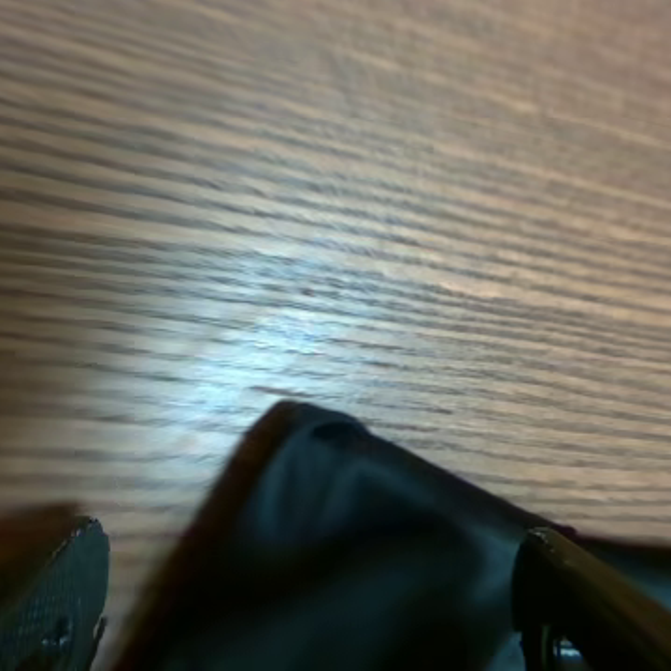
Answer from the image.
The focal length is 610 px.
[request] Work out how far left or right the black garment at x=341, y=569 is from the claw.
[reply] Right: 0.2 inches.
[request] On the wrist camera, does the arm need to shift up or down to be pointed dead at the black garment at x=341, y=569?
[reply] Down.
